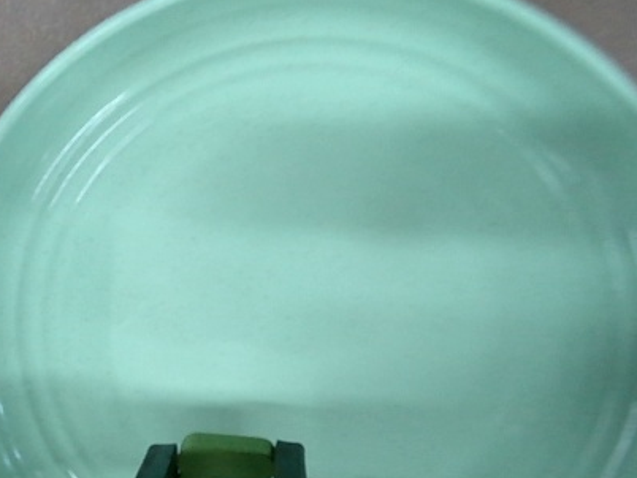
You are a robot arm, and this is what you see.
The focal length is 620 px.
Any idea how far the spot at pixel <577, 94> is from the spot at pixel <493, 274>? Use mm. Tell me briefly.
Straight line: 51 millimeters.
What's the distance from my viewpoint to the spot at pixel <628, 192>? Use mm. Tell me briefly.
About 155 millimeters from the camera.
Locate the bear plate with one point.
I'd need a view that shows the bear plate, and this one doesn't.
